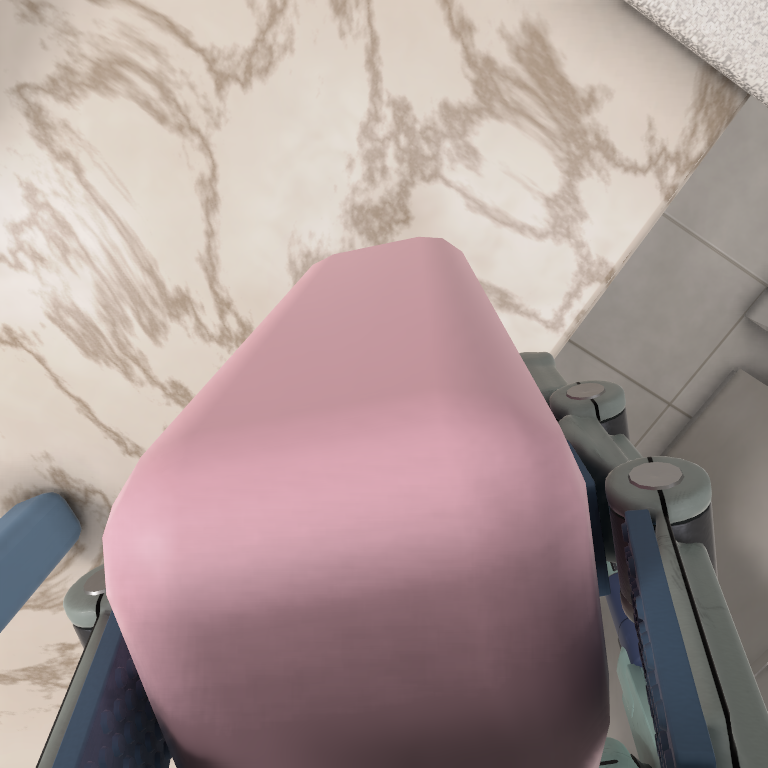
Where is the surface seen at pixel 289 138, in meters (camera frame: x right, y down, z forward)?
(-0.065, -0.168, 0.449)

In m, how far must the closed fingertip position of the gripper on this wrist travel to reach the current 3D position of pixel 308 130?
0.340

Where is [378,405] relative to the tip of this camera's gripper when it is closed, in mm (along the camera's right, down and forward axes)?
(-3, -15, -87)

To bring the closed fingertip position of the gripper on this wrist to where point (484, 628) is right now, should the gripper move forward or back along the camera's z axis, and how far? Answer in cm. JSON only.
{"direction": "back", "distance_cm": 9.5}

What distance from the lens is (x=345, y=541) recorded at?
73mm

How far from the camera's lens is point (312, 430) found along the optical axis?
3.19 inches

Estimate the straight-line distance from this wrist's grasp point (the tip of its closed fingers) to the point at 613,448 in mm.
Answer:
62

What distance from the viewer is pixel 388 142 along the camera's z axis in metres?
0.448

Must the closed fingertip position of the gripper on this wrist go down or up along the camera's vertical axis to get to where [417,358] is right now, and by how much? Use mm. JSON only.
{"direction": "up", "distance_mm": 21}

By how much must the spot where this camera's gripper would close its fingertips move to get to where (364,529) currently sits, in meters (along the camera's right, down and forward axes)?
(-0.004, -0.001, -0.096)

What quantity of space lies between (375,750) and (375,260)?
14.9 cm

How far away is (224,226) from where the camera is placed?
47.0 cm

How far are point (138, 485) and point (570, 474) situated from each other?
0.054 metres

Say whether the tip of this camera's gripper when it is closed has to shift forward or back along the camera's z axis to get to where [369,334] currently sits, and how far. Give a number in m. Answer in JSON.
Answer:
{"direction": "back", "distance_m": 0.053}

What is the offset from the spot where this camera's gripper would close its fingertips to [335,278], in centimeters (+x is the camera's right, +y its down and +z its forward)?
(-1.6, -4.7, 1.7)

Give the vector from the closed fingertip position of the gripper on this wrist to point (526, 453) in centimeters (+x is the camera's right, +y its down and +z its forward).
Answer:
(1.4, -1.0, -9.4)

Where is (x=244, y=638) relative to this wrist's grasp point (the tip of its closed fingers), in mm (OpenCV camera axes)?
(-18, 12, -93)

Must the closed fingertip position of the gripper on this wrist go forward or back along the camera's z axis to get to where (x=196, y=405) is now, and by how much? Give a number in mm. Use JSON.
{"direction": "back", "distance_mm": 67}

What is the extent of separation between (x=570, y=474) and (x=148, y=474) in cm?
5.3

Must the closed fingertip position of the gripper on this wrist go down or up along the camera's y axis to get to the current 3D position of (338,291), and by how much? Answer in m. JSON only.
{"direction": "up", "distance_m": 0.041}
